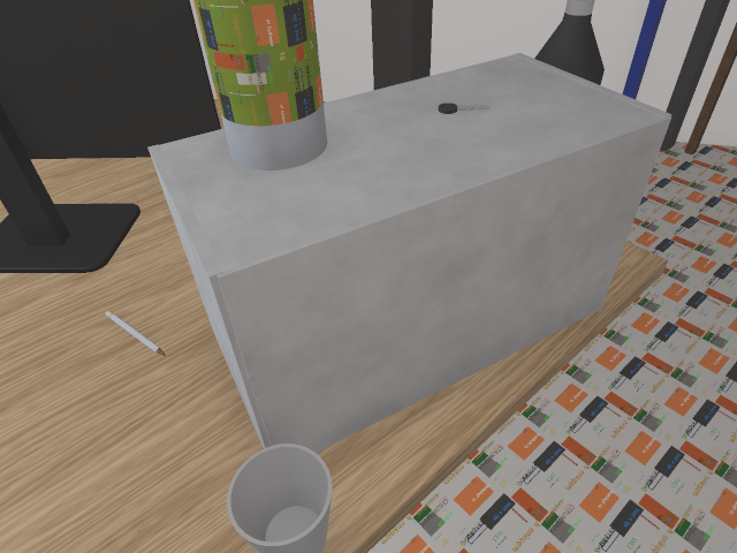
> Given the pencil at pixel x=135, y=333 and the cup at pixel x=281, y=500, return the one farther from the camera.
The pencil
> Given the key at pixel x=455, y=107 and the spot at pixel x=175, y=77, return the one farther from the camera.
The spot at pixel x=175, y=77
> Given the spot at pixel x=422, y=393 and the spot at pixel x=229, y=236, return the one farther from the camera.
The spot at pixel x=422, y=393
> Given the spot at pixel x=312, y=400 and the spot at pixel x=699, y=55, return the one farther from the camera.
The spot at pixel x=699, y=55
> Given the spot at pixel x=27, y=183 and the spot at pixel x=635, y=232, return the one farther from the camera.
The spot at pixel x=635, y=232
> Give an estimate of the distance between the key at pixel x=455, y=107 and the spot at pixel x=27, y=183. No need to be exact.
About 593 mm
